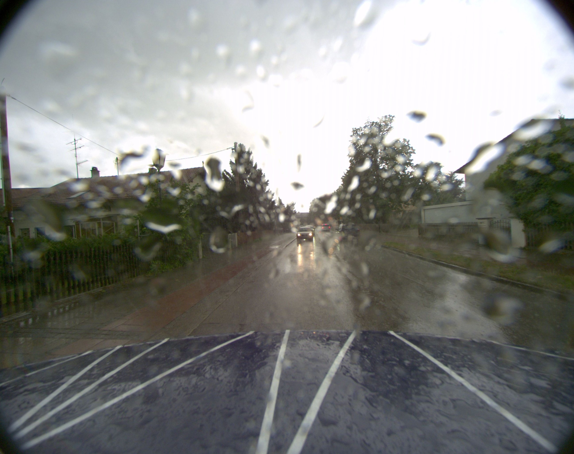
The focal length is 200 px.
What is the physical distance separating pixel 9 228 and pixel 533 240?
695 inches

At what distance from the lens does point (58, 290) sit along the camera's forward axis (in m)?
4.04

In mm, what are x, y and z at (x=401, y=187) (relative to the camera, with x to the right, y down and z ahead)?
(14331, -5248, 25545)

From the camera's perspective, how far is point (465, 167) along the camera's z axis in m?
23.9

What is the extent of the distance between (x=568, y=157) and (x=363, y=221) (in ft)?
88.5

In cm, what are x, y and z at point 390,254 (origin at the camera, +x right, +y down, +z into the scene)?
(549, 133, 1076)

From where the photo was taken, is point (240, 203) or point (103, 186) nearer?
point (240, 203)

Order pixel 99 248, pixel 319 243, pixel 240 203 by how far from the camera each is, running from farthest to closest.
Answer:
1. pixel 319 243
2. pixel 240 203
3. pixel 99 248

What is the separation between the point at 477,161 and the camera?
75.0 feet

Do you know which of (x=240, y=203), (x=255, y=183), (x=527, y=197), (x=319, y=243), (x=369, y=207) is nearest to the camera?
(x=527, y=197)

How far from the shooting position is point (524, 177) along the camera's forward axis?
781 centimetres

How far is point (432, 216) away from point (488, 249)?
14107 millimetres

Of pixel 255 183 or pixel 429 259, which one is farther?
pixel 255 183

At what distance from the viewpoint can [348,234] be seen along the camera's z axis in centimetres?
1616

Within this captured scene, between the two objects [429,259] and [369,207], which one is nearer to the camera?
[429,259]

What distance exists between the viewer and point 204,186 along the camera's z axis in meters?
20.7

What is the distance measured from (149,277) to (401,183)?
29.0 m

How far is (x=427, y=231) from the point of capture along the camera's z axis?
48.0 ft

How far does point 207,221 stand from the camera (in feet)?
45.7

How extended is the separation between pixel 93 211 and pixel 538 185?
25.7 metres

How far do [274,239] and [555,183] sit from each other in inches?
834

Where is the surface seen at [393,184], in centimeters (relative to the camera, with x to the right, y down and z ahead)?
(1370, -586, 2630)

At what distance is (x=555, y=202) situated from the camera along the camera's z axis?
7.04 m
